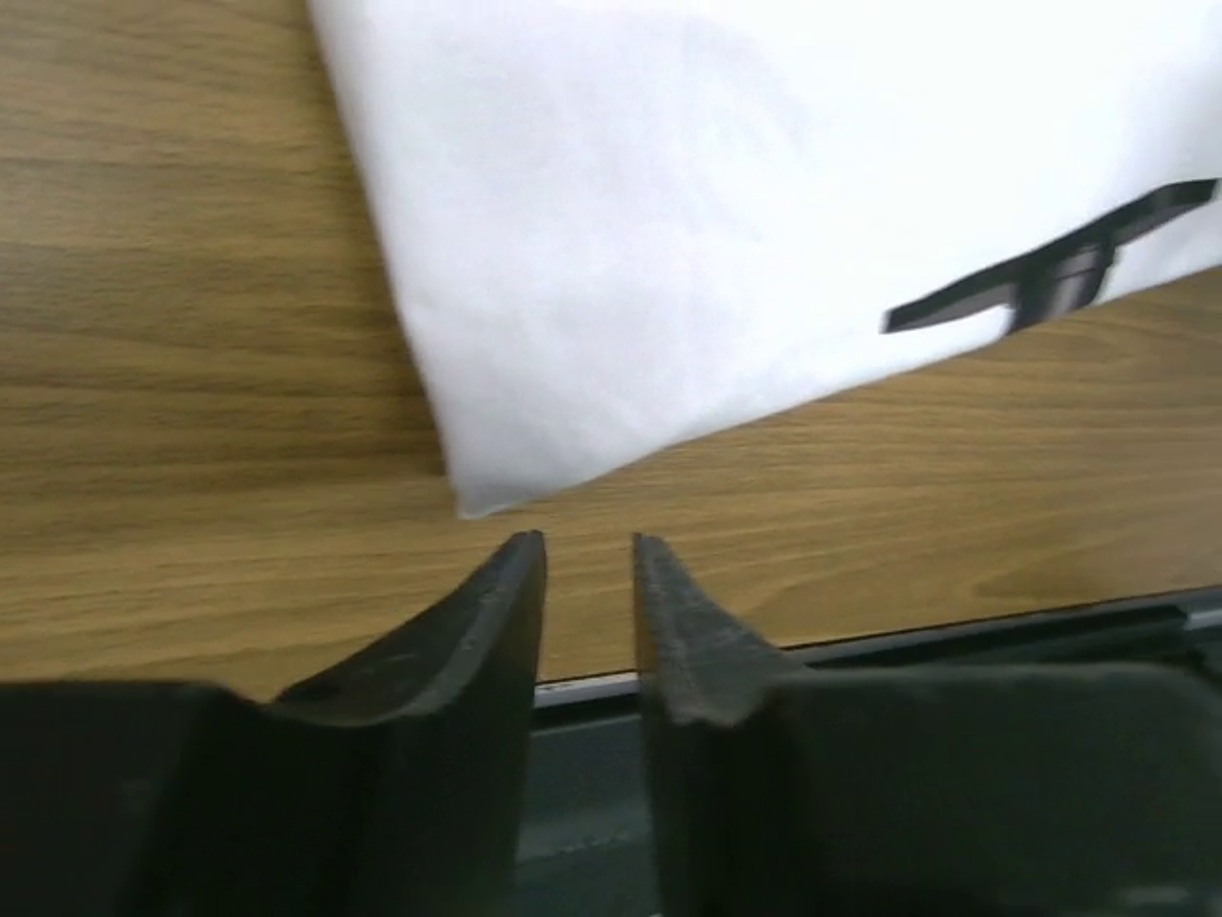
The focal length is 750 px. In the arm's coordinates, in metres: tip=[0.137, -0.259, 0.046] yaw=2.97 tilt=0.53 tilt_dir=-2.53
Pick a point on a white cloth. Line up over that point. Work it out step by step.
White cloth: pixel (659, 214)
Going straight down, the gripper lands at: (551, 495)
Gap right in the picture ≈ 0.024 m
Gap up in the picture ≈ 0.059 m
Picture right, in the arm's axes = (cos(yaw), sin(yaw)) = (cos(2.97), sin(2.97)) = (-0.985, 0.171)
Picture up, in the arm's axes = (-sin(yaw), cos(yaw)) = (-0.171, -0.985)
Move = gap right · picture right + gap up · picture up = 0.024 · (-0.985, 0.171) + 0.059 · (-0.171, -0.985) = (-0.034, -0.054) m
New position = tip + move = (0.137, -0.259) + (-0.034, -0.054) = (0.103, -0.313) m
Length of the move = √((-0.034)² + (-0.054)²) = 0.064 m
Lined up before the move (within 0.02 m)? 0.064 ≥ 0.02, so no
